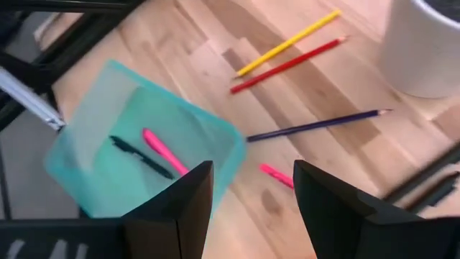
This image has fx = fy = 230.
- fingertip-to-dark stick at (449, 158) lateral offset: right 0.209 m
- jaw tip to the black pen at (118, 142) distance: 0.342 m
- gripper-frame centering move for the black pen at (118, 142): left 0.203 m, then down 0.099 m
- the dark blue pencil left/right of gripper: right
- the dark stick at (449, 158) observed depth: 0.236 m
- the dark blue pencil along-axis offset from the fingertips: 0.171 m
